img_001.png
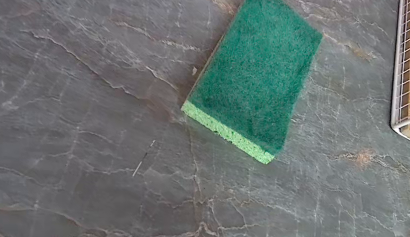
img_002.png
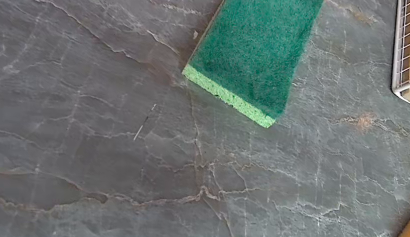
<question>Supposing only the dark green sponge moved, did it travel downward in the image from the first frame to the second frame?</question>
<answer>no</answer>
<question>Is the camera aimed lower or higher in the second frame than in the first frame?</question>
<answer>lower</answer>
